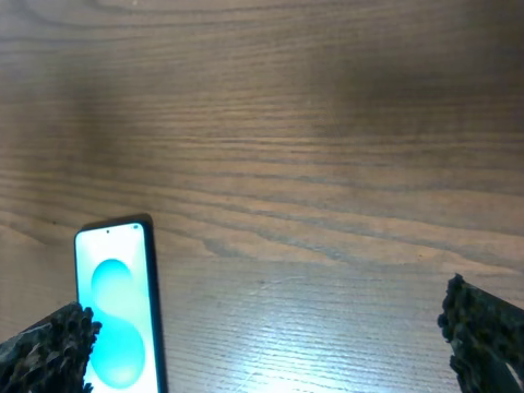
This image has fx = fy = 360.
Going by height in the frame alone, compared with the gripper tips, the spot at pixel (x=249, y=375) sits lower.
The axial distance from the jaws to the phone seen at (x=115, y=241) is 17.8 centimeters.
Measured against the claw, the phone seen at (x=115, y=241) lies left.
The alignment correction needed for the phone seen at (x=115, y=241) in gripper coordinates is 11.5 centimeters left and 8.6 centimeters down.
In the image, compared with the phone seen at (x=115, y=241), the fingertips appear lower.
